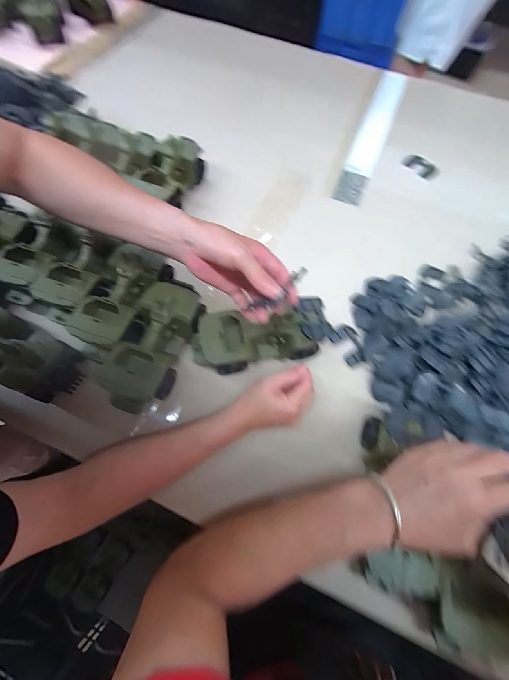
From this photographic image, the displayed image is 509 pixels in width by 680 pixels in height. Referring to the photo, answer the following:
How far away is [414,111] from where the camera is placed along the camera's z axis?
0.88 metres

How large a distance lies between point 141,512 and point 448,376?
96.0 cm

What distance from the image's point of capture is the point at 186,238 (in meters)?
0.28

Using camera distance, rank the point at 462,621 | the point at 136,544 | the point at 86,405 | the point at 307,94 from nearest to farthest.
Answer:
the point at 462,621 < the point at 86,405 < the point at 307,94 < the point at 136,544

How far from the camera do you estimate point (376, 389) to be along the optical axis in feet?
1.37

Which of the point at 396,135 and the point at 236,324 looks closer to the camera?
the point at 236,324

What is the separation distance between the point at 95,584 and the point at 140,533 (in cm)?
15.7

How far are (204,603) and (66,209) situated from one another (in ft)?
1.32

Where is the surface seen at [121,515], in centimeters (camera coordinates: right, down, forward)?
(-42.8, 56.6, 88.5)

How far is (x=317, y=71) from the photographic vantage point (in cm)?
78.1

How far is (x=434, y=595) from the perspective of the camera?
277mm

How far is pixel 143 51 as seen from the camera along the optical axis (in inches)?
30.47

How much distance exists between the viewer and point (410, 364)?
16.25 inches

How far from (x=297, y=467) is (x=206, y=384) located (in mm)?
176

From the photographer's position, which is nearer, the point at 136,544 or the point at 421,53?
the point at 136,544

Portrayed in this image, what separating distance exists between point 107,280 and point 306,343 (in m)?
0.33

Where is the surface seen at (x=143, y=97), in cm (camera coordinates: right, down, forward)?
(-30.5, -66.6, 75.4)

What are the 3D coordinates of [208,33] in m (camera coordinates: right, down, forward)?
(-0.144, -0.959, 0.861)

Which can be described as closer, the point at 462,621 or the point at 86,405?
the point at 462,621

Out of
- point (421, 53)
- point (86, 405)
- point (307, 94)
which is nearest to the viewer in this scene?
point (86, 405)

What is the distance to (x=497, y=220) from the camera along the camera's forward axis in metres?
0.55

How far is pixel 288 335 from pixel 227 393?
0.13 meters

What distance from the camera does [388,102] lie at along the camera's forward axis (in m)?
0.89
